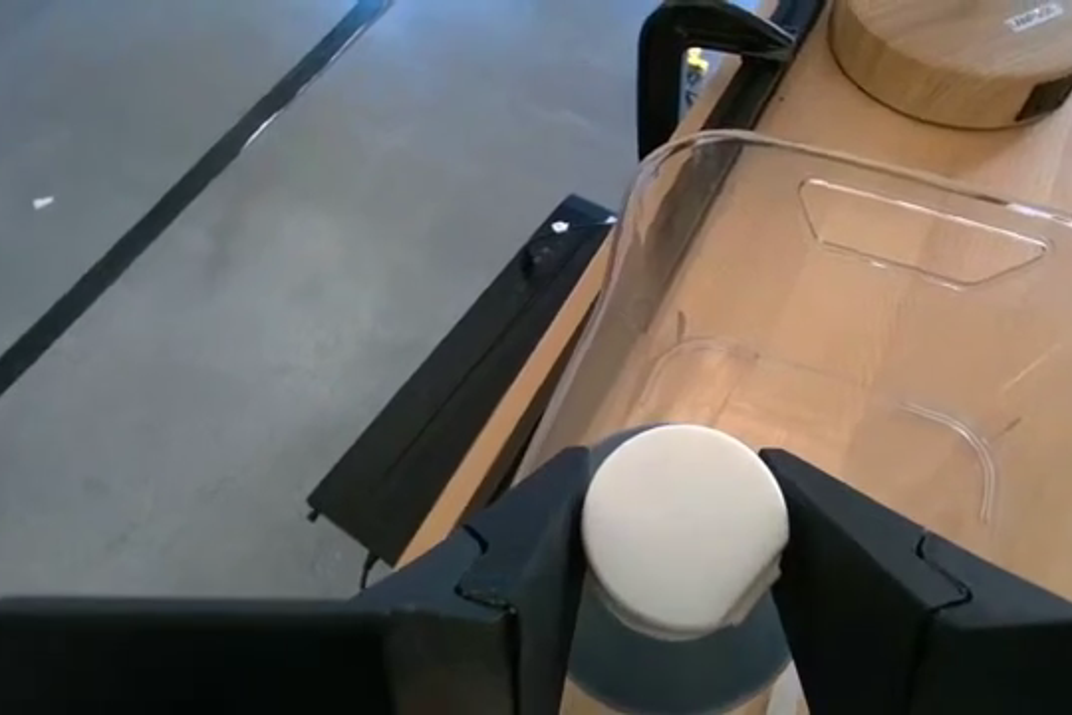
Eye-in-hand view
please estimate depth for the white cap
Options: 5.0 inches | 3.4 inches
3.4 inches

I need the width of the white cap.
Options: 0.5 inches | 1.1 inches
1.1 inches

